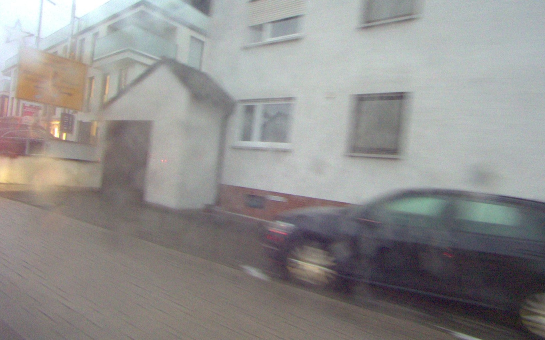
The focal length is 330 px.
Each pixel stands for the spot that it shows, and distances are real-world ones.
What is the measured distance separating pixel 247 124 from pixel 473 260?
741 centimetres

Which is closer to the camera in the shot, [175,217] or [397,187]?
[397,187]

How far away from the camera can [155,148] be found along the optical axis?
9.27 meters

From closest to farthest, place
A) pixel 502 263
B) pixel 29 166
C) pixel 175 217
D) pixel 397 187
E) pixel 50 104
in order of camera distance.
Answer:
pixel 502 263, pixel 397 187, pixel 175 217, pixel 29 166, pixel 50 104

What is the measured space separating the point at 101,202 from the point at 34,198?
1498 mm

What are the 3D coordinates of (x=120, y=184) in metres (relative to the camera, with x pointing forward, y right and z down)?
(10.37, -4.75, 0.45)

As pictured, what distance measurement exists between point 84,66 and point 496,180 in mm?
11655

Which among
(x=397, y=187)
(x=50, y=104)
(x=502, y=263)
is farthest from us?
(x=50, y=104)

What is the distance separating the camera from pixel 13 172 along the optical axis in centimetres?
898

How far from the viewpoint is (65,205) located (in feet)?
25.6

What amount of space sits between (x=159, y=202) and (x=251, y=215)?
251 cm

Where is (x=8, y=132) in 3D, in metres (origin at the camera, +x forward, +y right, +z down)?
(9.57, -7.54, -1.02)

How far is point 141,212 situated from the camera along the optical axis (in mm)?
7913

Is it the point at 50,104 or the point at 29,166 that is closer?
the point at 29,166

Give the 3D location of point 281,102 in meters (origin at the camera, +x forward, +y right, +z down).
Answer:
(8.73, 0.25, -1.70)

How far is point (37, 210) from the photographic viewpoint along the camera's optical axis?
6907 mm

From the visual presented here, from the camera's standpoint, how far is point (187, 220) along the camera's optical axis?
334 inches

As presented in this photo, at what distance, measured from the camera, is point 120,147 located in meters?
10.5

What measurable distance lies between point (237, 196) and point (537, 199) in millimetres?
6609

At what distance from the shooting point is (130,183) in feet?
32.9

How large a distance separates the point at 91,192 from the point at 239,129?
5.25m

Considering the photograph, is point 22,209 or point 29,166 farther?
point 29,166

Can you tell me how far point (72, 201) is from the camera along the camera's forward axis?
839 cm
